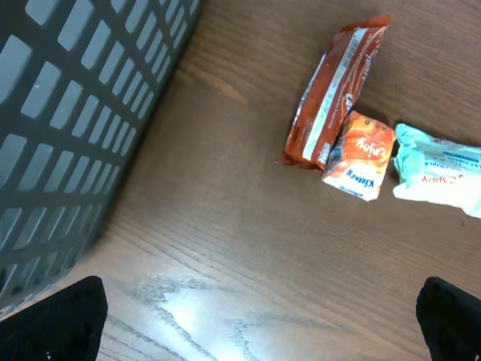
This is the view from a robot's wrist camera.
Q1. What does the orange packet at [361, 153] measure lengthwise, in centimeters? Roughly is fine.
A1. about 7 centimeters

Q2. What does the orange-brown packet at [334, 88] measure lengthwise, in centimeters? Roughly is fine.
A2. about 16 centimeters

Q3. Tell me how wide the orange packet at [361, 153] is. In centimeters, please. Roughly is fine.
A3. about 5 centimeters

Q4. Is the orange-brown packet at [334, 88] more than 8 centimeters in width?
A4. no

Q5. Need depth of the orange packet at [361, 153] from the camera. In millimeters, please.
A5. about 305 millimeters

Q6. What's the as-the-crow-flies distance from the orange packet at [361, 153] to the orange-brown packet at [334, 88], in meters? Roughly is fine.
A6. about 0.07 meters

